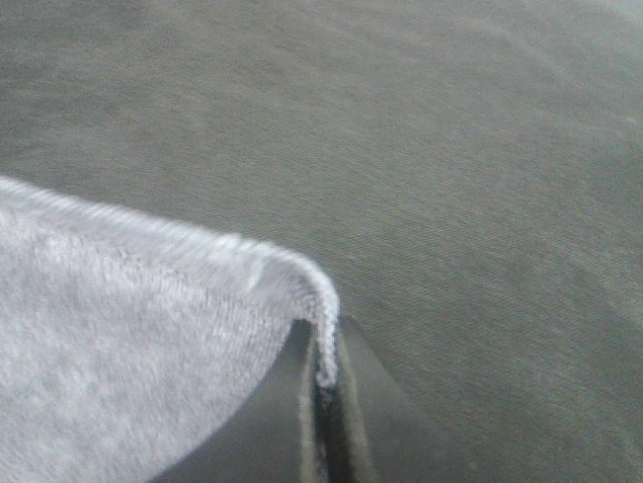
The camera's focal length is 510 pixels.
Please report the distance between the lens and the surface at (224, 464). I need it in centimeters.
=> 6.5 cm.
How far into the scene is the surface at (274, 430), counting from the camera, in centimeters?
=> 7.3 cm.
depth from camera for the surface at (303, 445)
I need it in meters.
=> 0.070 m.
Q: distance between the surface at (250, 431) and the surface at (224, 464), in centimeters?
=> 0.9 cm.
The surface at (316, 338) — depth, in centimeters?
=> 10.4 cm.
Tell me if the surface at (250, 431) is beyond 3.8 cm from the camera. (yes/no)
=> Yes.
